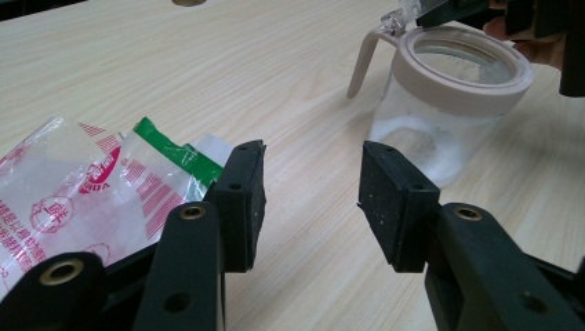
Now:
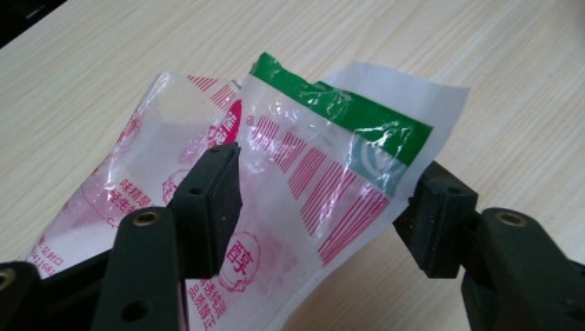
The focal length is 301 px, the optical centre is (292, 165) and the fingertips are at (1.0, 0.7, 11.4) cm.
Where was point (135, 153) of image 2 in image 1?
[14, 177]
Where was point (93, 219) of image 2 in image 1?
out of view
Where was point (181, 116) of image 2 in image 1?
[65, 152]
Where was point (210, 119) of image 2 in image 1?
[92, 158]
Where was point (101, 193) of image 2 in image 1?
out of view
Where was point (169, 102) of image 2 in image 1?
[56, 140]
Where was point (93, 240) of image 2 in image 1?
out of view
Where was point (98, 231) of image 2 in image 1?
out of view
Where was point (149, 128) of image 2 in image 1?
[32, 158]
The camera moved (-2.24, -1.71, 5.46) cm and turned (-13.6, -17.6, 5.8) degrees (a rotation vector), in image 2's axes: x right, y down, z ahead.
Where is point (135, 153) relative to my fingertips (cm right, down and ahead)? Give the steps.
Same point in image 1: (14, 177)
Lens distortion: small
Corrected for the turn = (14, 177) rotated by (13.6, 17.6, -5.8) degrees = (148, 128)
Shift in y = 128 - 153 = -25 px
Pixels from centre = 128 - 165 = -37 px
Depth = (focal length * move down - pixels from centre * move ahead) / shift = (301 * (-1.71) - (-37) * 5.46) / (-25) = (-514.71 - (-202.02)) / (-25) = -312.69 / (-25) = 12.5 cm
Right of the camera = (x - centre x) * depth / focal length = (135 - 292) * 12.5 / 301 = -6.5 cm
Down from the camera = (y - centre y) * depth / focal length = (153 - 165) * 12.5 / 301 = -0.5 cm
From the fingertips = (right, down, depth) - fingertips = (-6.5, -0.5, 12.5) - (1.0, 0.7, 11.4) = (-7.5, -1.2, 1.1) cm
Between the fingers? no
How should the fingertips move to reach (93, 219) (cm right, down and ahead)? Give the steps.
Same point in image 1: out of view, so can't triangulate
Depth by eye ≈ 12.0 cm
Right of the camera = (x - centre x) * depth / focal length = (93 - 292) * 12.0 / 301 = -7.9 cm
Down from the camera = (y - centre y) * depth / focal length = (219 - 165) * 12.0 / 301 = 2.2 cm
From the fingertips = (right, down, depth) - fingertips = (-7.9, 2.2, 12.0) - (1.0, 0.7, 11.4) = (-8.9, 1.5, 0.6) cm
Between the fingers? no
